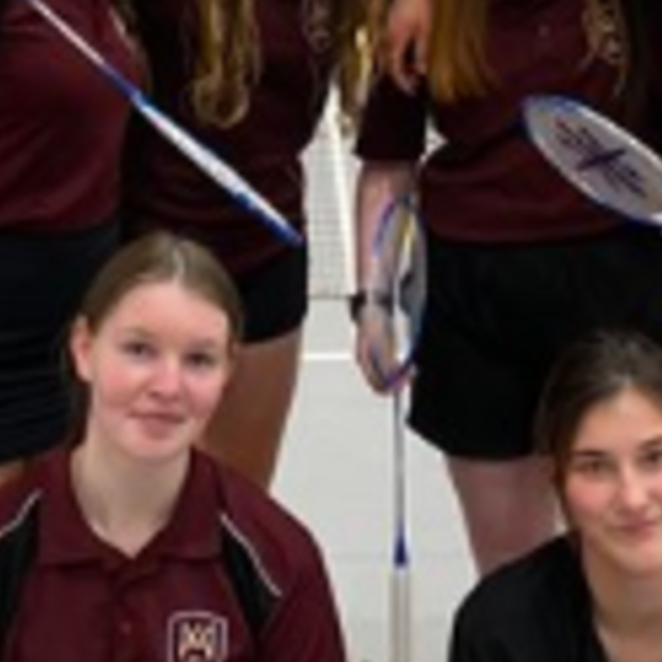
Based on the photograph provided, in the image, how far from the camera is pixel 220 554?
2.57m

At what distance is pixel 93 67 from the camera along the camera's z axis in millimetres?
2956

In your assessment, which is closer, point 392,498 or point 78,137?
point 78,137

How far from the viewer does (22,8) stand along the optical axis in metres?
2.90

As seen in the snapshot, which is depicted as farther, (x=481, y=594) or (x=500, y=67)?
(x=500, y=67)

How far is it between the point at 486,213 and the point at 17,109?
78cm

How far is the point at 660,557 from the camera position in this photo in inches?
99.1

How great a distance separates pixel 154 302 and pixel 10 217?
1.70 feet

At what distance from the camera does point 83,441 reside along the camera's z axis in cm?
263

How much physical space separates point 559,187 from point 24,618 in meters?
1.14

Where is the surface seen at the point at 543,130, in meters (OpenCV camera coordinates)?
(0.32, -0.31, 3.13)

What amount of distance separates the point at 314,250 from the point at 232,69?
16.2 ft

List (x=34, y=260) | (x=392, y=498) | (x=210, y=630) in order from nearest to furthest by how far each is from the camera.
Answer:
1. (x=210, y=630)
2. (x=34, y=260)
3. (x=392, y=498)

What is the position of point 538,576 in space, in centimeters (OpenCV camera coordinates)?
(27, 32, 267)

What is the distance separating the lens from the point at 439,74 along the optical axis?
316 cm

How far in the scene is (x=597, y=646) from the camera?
8.54 feet

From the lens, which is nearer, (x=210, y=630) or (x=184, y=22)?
(x=210, y=630)

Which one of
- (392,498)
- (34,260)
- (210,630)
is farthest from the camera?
(392,498)

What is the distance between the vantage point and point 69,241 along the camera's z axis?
9.94 feet

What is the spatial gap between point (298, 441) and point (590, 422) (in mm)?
3462

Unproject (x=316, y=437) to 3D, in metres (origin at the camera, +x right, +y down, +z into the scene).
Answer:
(-0.04, 0.31, 6.06)

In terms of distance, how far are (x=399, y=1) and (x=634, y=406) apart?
3.24 feet

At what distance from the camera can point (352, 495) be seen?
18.3 ft
